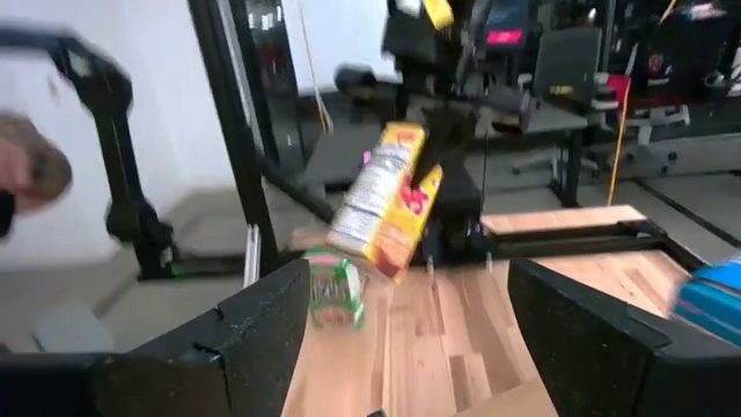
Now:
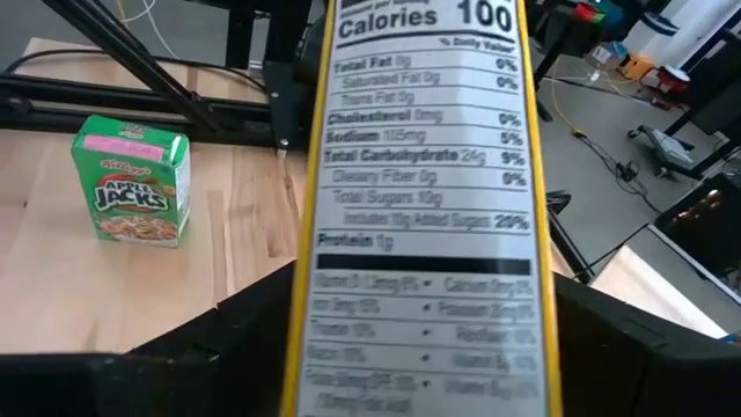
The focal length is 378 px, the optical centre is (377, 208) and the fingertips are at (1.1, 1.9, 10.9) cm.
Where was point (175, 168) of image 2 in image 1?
[346, 268]
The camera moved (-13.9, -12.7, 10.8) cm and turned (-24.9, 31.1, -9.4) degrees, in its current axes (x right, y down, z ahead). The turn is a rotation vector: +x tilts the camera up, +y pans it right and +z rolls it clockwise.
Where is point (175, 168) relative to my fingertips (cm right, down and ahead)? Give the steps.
Same point in image 1: (346, 268)
Lens distortion: small
Corrected for the turn = (346, 268) rotated by (24.9, -31.1, 9.4) degrees = (99, 62)
Parallax in y = 62 − 168 = -106 px
Pixels from centre = 62 − 208 = -146 px
Depth = (focal length × move down − pixels from centre × move ahead) ÷ parallax = (378 × (-12.7) − (-146) × 10.8) ÷ (-106) = (-4800.6 − (-1576.8)) ÷ (-106) = -3223.8 ÷ (-106) = 30.4 cm
Right of the camera ≈ -16.4 cm
Down from the camera ≈ -3.3 cm
Offset = (right, down, depth) − fingertips = (-16.4, -3.3, 30.4) − (1.1, 1.9, 10.9) = (-17.5, -5.2, 19.5) cm
Would closing now pinch that exact spot? no
